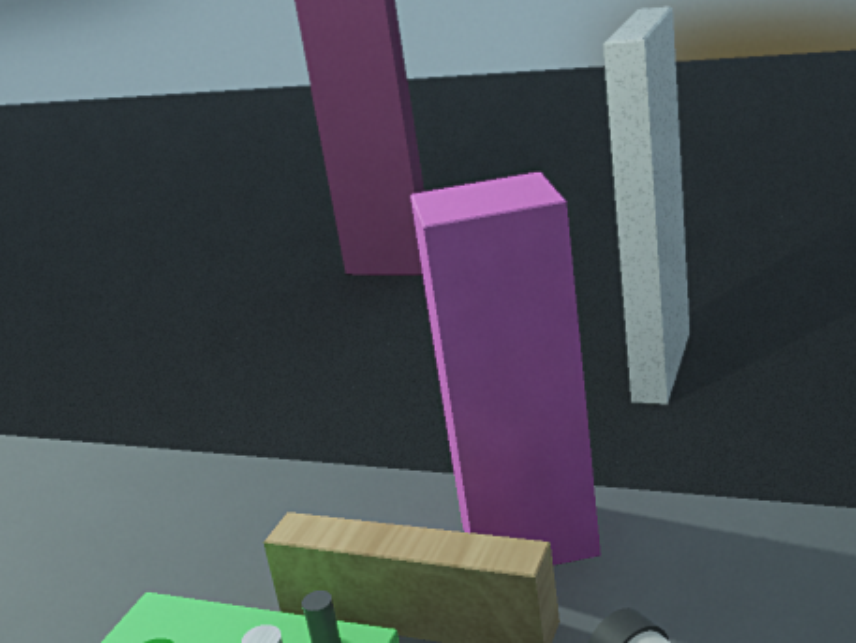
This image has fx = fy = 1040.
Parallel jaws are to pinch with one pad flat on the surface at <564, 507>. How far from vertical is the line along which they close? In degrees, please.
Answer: Approximately 90°.
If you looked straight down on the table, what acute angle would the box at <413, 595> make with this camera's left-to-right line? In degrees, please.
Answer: Approximately 21°.
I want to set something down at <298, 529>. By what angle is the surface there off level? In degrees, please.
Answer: Approximately 0°.
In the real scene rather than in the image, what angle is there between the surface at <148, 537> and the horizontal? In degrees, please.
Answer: Approximately 0°.
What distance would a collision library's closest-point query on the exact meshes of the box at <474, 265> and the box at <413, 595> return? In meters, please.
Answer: Approximately 0.019m.
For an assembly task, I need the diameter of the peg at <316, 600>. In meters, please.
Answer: Approximately 0.012m.
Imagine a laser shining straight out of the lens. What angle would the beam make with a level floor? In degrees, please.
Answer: Approximately 24°.
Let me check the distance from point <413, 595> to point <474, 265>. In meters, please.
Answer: Approximately 0.145m.
